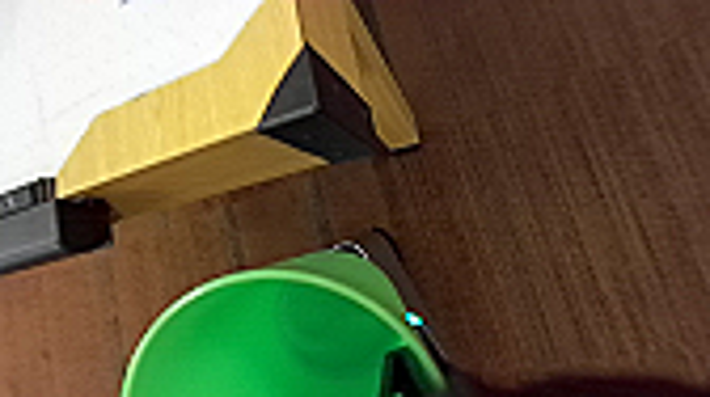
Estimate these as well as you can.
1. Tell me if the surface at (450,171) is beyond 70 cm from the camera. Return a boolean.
True
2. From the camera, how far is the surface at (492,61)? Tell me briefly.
Roughly 95.4 cm from the viewpoint.
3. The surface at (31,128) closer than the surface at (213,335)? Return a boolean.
False
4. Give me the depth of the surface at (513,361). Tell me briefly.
Around 90.1 cm.
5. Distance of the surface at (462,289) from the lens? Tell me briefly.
About 94.8 cm from the camera.
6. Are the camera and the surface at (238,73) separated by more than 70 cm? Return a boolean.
False
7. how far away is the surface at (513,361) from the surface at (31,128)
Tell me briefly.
My estimate is 98.4 cm.
